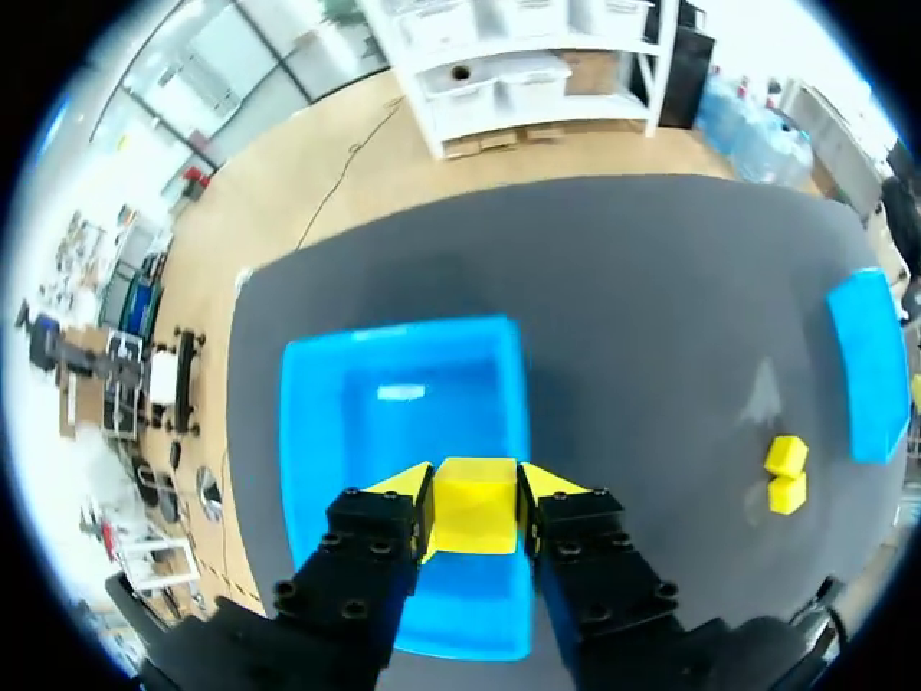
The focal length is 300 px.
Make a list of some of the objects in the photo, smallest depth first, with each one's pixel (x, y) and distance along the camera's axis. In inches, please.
1. blue plastic bin: [359, 408]; 9.7 in
2. white shelf: [600, 105]; 38.3 in
3. cardboard box: [551, 131]; 43.8 in
4. cardboard box: [501, 138]; 45.4 in
5. cardboard box: [465, 146]; 46.9 in

